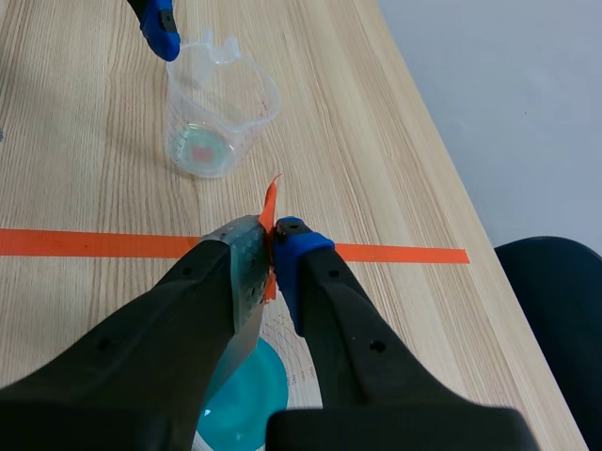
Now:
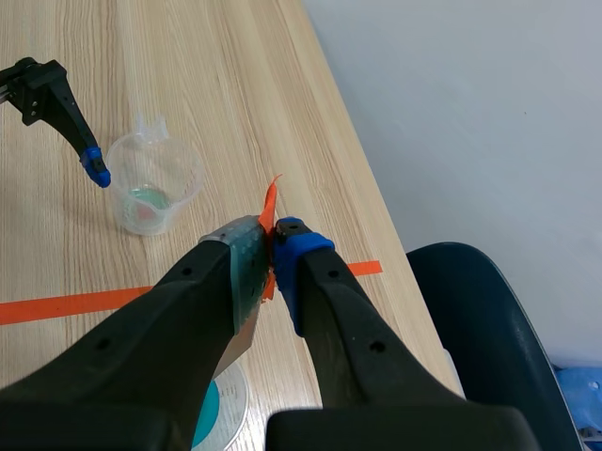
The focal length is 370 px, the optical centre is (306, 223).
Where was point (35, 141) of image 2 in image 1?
[81, 61]
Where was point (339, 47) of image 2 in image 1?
[402, 36]
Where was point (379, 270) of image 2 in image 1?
[466, 260]
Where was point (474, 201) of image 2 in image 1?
[540, 216]
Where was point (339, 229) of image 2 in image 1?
[418, 208]
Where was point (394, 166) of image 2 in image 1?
hidden
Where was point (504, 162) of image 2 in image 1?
[581, 170]
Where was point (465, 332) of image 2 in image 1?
[571, 346]
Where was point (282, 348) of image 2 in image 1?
hidden
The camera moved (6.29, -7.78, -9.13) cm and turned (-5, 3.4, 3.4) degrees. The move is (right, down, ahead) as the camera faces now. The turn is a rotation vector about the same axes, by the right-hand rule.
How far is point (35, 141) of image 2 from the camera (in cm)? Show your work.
In image 1: (81, 61)
Lens distortion: small
With the camera's turn undone = (81, 61) rotated by (5, -3.4, -3.4) degrees = (28, 29)
Shift in y = 29 − 141 = -112 px
Pixels from centre = 29 − 223 = -194 px
Depth = (focal length × move down − pixels from centre × move ahead) / shift = (370 × (-7.78) − (-194) × (-9.13)) / (-112) = (-2878.6 − 1771.22) / (-112) = -4649.82 / (-112) = 41.5 cm
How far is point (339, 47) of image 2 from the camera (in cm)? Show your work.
In image 1: (402, 36)
Lens distortion: small
With the camera's turn undone = (402, 36) rotated by (5, -3.4, -3.4) degrees = (371, -9)
Shift in y = -9 − 47 = -56 px
Pixels from centre = -9 − 223 = -232 px
Depth = (focal length × move down − pixels from centre × move ahead) / shift = (370 × (-7.78) − (-232) × (-9.13)) / (-56) = (-2878.6 − 2118.16) / (-56) = -4996.76 / (-56) = 89.2 cm
